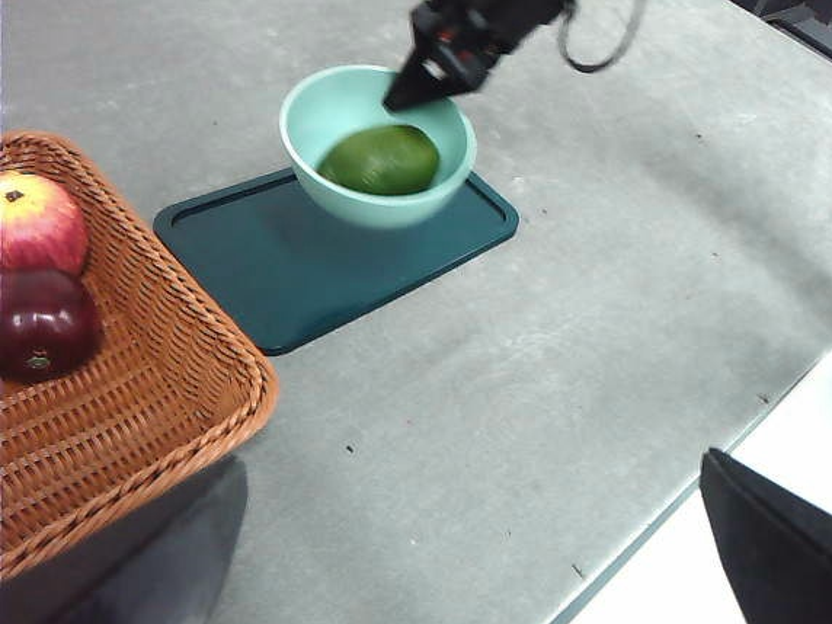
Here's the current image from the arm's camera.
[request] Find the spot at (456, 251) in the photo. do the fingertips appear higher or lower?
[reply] lower
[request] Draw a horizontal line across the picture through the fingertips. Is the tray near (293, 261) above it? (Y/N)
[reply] Y
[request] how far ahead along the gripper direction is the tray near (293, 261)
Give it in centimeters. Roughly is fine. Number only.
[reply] 38
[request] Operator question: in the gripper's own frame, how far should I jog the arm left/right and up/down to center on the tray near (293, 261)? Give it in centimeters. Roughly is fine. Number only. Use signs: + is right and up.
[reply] (-14, -7)
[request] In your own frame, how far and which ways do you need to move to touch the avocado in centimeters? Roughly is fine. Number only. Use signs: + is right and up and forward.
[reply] (-7, 0, 40)
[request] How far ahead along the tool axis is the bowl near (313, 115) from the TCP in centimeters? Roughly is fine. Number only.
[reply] 41
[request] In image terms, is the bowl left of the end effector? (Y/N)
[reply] Y
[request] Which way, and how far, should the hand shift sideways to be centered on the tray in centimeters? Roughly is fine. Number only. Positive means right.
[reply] -14
